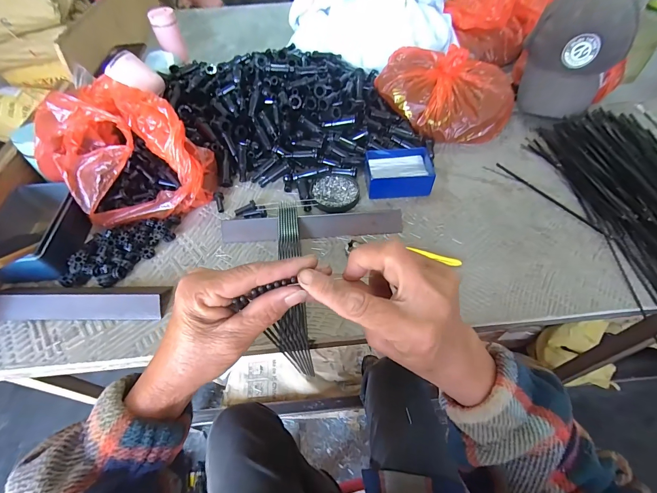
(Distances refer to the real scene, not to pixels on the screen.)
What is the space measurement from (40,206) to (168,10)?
0.64 metres

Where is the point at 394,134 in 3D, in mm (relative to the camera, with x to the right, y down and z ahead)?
(131, -223, 628)

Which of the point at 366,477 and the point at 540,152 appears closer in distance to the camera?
the point at 366,477

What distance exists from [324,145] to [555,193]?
1.375ft

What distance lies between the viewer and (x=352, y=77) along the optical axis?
0.67 meters

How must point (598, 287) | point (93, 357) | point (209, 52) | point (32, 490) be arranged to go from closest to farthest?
1. point (32, 490)
2. point (93, 357)
3. point (598, 287)
4. point (209, 52)

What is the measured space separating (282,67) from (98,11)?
0.45m

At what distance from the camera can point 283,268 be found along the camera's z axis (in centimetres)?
20.2

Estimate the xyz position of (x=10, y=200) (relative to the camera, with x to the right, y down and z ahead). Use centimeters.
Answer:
(-50.1, -7.3, 49.8)

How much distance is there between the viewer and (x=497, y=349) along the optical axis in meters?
0.26

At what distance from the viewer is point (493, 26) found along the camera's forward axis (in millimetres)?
781

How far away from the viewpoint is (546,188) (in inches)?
22.28

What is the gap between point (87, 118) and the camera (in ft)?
1.58

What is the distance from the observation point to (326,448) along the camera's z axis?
101.1 cm

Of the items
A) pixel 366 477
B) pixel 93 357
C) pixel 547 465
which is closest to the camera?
pixel 547 465

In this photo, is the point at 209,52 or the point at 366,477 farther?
the point at 209,52

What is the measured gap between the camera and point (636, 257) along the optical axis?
1.556ft

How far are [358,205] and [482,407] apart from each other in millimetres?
376

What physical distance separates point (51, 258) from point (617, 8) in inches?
39.71

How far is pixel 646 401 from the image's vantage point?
3.322ft

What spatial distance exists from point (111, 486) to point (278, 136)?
54.6 centimetres

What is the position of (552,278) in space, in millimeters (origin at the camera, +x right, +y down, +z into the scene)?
(322, 46, 455)

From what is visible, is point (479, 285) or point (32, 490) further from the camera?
point (479, 285)
